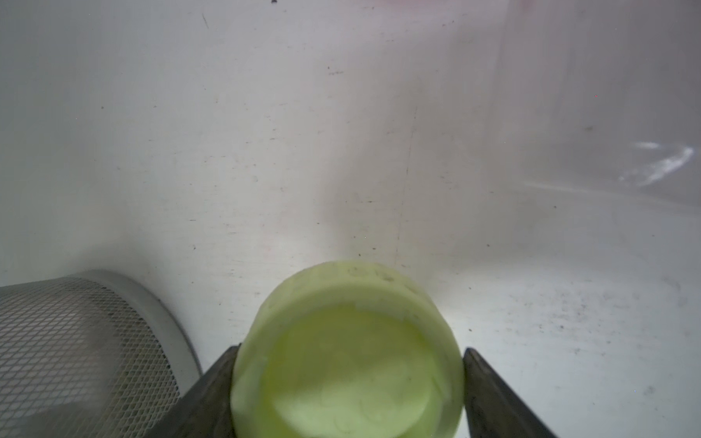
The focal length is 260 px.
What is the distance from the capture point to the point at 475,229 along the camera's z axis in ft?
0.450

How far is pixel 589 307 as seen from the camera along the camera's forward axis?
0.128 metres

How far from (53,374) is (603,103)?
11.31 inches

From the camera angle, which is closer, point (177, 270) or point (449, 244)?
point (449, 244)

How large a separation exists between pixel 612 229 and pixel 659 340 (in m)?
0.054

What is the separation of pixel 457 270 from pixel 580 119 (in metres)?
0.088

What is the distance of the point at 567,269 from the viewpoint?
12.8 centimetres

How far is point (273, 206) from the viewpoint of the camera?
164 mm

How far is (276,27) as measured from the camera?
0.500 ft

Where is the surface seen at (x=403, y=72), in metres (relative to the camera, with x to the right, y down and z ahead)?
(0.029, -0.073, 0.138)

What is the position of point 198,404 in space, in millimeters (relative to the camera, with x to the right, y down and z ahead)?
(-40, 45, 70)

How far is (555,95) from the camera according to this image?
121mm

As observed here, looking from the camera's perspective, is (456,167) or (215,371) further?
(456,167)

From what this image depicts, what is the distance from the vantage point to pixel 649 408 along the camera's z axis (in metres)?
0.126

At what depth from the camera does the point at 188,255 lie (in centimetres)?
18.6

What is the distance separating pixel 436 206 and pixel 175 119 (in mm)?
178

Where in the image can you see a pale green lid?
(346, 361)
